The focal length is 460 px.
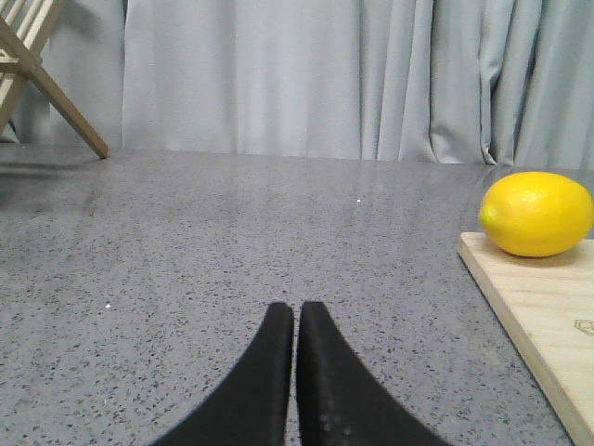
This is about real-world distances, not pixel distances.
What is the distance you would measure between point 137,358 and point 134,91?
1.704 ft

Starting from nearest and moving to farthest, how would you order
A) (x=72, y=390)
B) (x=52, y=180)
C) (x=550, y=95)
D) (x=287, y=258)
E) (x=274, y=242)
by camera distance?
(x=72, y=390) → (x=287, y=258) → (x=274, y=242) → (x=52, y=180) → (x=550, y=95)

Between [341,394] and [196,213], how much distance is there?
1.354 feet

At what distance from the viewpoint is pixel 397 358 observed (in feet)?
0.868

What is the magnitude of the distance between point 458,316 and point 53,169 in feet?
1.731

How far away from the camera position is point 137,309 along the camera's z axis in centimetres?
30.3

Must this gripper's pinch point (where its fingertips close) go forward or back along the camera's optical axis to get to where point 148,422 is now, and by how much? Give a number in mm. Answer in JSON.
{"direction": "forward", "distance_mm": 100}

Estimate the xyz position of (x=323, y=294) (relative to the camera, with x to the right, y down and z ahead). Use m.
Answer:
(0.019, 0.064, 0.328)

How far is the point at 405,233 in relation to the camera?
0.440 metres

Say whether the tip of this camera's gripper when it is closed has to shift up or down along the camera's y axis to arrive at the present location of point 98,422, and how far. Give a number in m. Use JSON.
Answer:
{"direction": "down", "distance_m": 0.068}

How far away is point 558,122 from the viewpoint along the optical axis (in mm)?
696

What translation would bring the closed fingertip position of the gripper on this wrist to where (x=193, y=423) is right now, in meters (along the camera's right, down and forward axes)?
(-0.014, -0.002, -0.051)

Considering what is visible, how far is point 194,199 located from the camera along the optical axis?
1.674ft

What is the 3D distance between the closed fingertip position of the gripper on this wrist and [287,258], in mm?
264

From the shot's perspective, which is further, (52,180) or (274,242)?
(52,180)

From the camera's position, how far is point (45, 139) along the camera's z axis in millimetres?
725

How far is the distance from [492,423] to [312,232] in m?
0.239

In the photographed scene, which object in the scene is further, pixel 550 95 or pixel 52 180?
pixel 550 95

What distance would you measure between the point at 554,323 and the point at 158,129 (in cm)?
59.9

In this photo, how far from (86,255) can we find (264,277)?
15.0cm

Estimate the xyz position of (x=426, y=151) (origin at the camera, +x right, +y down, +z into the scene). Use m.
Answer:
(0.200, -0.081, 0.710)

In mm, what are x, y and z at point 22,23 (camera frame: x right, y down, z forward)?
(-316, -208, 531)

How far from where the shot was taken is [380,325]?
29.3 centimetres

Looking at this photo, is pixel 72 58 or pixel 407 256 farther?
pixel 72 58

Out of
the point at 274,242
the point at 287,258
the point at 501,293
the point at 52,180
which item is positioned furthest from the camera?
the point at 52,180

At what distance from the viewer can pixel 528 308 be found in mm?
286

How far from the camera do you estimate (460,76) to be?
656 millimetres
